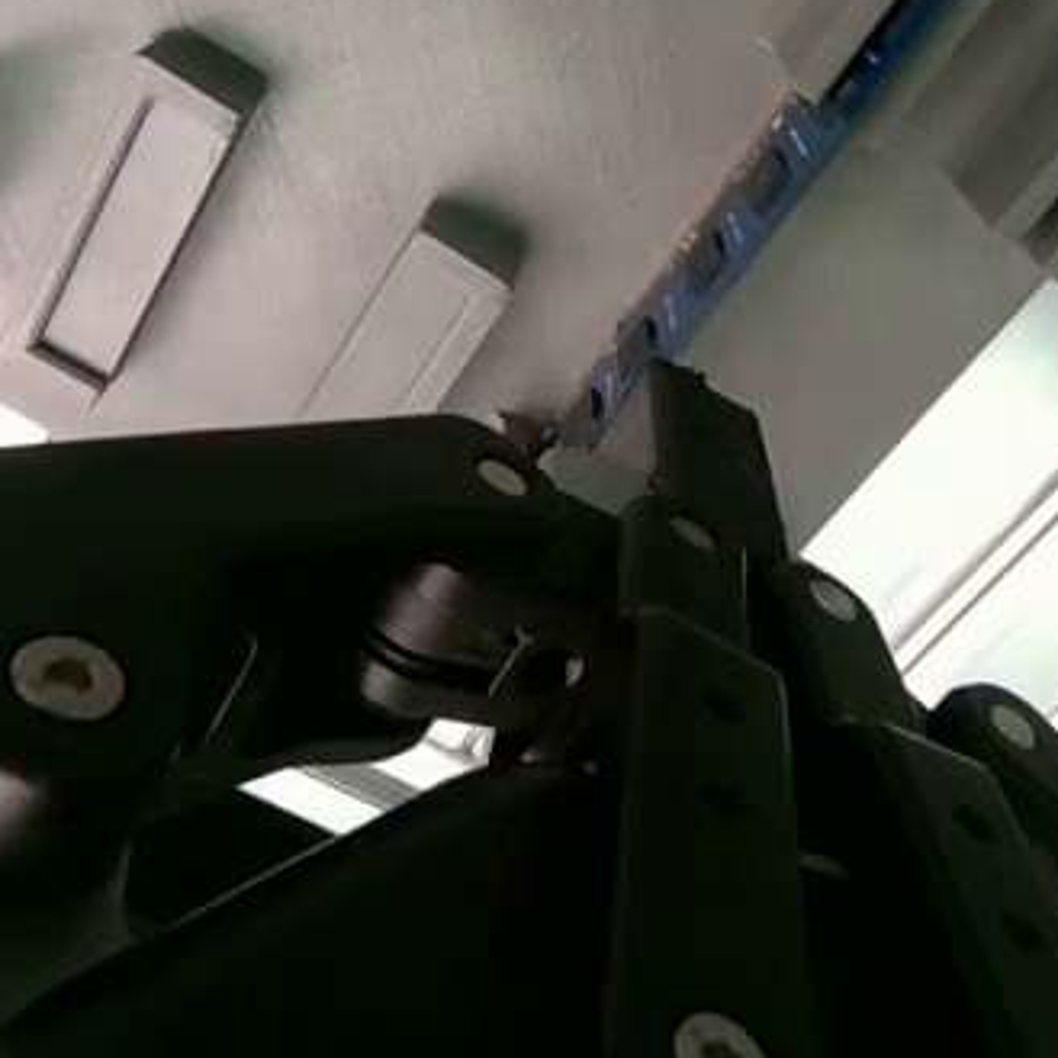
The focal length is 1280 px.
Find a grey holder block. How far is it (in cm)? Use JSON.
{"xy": [188, 110], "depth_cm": 18.5}
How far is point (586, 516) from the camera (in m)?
0.127
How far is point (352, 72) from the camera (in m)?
0.192
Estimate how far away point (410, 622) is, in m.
0.111
